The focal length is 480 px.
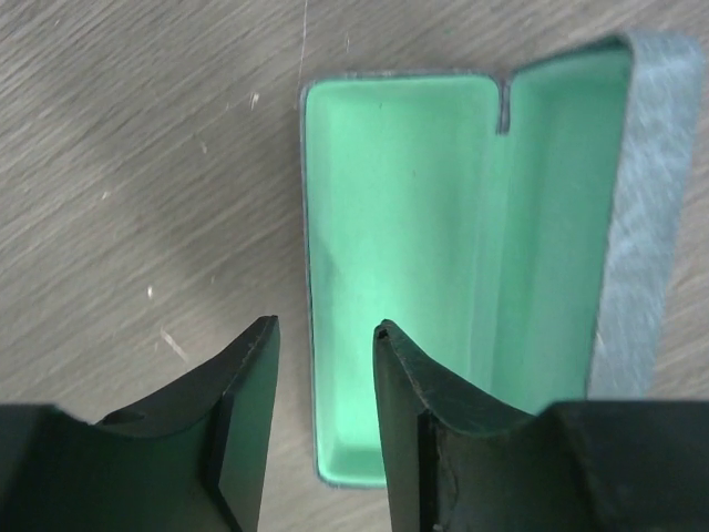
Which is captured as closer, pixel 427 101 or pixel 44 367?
pixel 427 101

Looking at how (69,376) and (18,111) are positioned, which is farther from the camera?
(69,376)

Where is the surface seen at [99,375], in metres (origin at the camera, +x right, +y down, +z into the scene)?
(-0.110, 0.047, 0.199)

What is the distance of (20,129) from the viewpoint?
17.2 centimetres

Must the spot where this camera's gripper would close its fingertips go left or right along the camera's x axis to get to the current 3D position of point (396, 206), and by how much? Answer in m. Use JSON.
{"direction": "right", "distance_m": 0.026}

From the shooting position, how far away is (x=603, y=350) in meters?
0.11

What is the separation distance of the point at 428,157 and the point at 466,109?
2.1 centimetres

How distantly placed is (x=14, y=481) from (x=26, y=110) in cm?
18.5

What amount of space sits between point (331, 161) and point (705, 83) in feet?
0.45

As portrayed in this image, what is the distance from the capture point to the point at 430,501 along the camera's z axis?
6.9cm

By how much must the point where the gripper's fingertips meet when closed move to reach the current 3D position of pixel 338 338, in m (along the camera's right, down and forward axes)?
(0.003, 0.010, 0.048)

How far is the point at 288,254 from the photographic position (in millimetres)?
188

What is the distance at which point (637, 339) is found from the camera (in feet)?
0.36

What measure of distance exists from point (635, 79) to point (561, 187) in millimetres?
48

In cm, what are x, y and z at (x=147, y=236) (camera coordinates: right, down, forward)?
(-8.1, -1.2, 18.5)

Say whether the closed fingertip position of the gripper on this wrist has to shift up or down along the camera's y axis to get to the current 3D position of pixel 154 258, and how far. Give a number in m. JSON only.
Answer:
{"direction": "up", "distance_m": 0.023}

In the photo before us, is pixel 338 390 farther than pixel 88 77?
Yes

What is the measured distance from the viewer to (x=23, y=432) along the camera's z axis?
1.28 inches

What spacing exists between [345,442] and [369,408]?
0.77 inches

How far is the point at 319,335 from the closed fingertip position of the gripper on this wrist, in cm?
4.8

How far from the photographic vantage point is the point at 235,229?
185mm

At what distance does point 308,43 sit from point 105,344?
0.474 ft

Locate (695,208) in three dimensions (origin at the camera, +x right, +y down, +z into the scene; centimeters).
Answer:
(13.0, -2.2, 18.8)

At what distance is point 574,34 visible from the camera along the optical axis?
17.1 centimetres

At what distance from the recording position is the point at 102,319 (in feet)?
0.63
